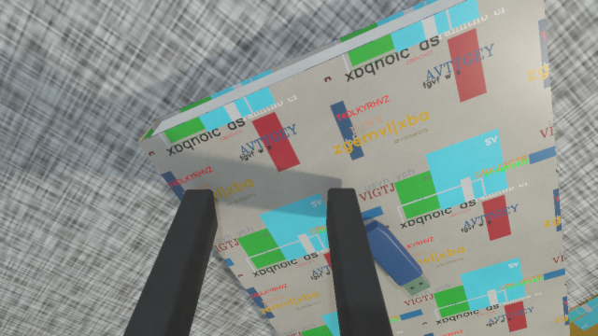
<question>From the camera's perspective on the wrist, up or down to point at the USB stick? Tell me briefly.</question>
<answer>Down in the wrist-cam view.</answer>
<question>Give the along-axis distance from the fingertip plane to the book. (in millimeters) A rough figure will do. Tell me briefly.</question>
<answer>6 mm more.</answer>
<question>I'm aiming for the book: left or right from here? Tell me briefly.</question>
<answer>Right, no doubt.</answer>
<question>Operator here: in the gripper camera, should I jog up or down to aim at the spot at 330,34? Tell me briefly.</question>
<answer>The gripper should go up.</answer>
<question>For the fingers to point straight at the spot at 59,277, how much horizontal and vertical travel is needed, in millimeters? A rough figure will do. Tell me briefly.</question>
<answer>138 mm to the left and 76 mm down.</answer>
